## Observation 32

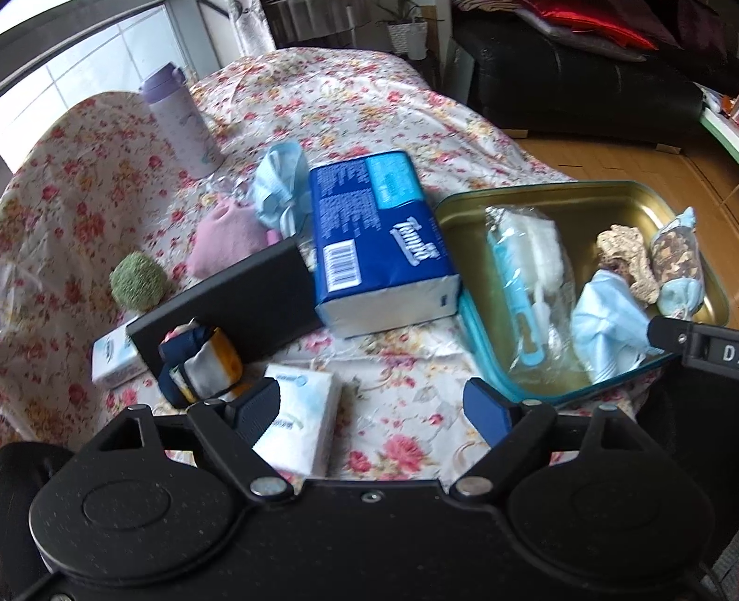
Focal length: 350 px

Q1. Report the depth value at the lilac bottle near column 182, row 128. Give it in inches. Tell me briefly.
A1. 15.9 inches, roughly.

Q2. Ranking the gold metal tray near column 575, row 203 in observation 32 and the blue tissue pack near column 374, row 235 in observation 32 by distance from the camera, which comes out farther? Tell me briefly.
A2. Looks like the gold metal tray.

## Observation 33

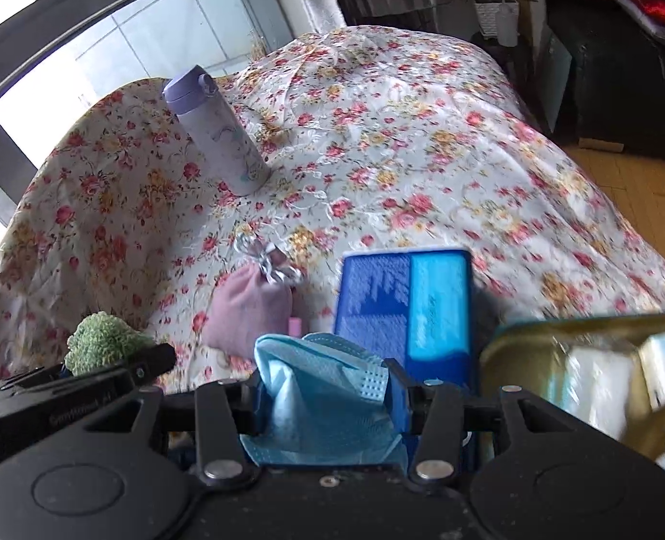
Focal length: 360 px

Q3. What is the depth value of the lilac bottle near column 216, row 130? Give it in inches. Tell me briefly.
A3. Around 15.9 inches.

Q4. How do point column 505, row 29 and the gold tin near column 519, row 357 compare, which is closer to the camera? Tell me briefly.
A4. The gold tin near column 519, row 357, by the look of it.

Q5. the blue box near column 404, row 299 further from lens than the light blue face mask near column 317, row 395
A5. yes

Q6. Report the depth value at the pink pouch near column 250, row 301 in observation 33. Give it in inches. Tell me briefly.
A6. It's 11.7 inches away.

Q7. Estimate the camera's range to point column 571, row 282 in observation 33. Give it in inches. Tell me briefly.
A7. Roughly 10.8 inches.

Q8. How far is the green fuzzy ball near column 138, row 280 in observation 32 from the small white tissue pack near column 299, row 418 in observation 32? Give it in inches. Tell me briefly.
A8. Close to 9.1 inches.

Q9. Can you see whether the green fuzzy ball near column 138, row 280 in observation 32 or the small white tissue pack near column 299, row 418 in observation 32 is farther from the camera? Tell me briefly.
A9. The farther one is the green fuzzy ball.

